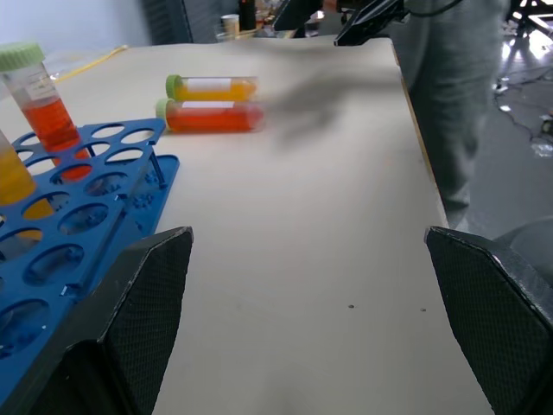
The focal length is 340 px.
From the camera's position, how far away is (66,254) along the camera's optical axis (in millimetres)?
183

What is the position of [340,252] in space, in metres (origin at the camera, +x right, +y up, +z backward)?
(0.040, -0.028, -0.217)

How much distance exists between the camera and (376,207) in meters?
0.248

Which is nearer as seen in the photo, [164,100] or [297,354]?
[297,354]

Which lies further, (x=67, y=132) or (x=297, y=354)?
(x=67, y=132)

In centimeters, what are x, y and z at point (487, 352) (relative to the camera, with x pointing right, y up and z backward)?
(4.6, -3.1, -7.3)

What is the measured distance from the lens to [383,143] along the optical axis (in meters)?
0.321

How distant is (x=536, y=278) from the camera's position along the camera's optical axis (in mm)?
66

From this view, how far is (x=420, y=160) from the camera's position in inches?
11.51

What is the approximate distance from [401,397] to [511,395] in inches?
3.57

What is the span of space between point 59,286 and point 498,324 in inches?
6.71

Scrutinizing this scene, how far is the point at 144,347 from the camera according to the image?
6.9 centimetres

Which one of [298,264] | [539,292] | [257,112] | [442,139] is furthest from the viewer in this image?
[442,139]

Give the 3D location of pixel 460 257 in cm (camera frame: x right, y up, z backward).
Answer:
(4.5, -1.2, -8.4)

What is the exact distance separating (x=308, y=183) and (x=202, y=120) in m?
0.158

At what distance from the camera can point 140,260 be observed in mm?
72

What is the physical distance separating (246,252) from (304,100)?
10.17 inches

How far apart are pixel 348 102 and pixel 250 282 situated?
0.920 feet

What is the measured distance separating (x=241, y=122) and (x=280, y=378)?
0.269 m

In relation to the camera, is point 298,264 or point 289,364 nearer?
point 289,364

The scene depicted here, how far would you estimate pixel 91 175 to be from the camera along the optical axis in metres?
0.239

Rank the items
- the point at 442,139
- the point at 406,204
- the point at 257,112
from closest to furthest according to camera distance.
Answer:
the point at 406,204 → the point at 257,112 → the point at 442,139

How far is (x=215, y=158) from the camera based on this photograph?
32.7 centimetres
